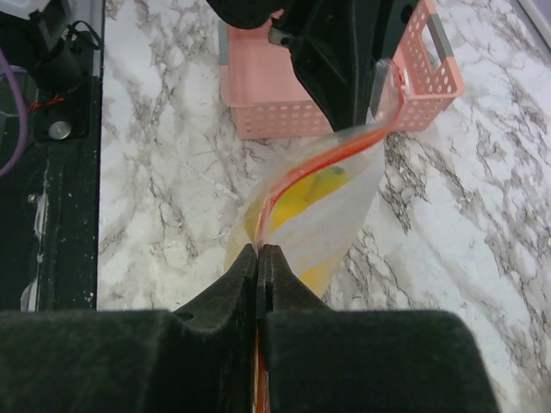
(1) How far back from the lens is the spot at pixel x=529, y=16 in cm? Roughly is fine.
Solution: 59
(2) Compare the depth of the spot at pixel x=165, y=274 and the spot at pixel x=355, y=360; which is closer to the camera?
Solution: spot at pixel x=355, y=360
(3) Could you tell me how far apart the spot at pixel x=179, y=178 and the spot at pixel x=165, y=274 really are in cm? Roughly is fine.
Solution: 13
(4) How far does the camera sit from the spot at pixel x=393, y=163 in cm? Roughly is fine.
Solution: 46
